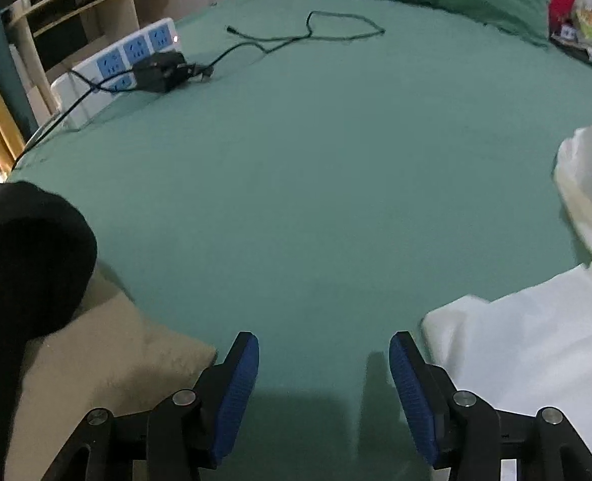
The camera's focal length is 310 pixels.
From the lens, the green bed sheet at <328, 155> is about 217 millimeters away.
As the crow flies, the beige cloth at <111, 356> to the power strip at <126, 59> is 366 millimeters.
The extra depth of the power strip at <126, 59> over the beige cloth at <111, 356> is 202 millimeters.
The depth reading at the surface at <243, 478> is 102 millimeters.
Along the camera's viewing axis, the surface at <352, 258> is 164 millimeters out.
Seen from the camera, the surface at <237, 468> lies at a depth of 105 millimeters.
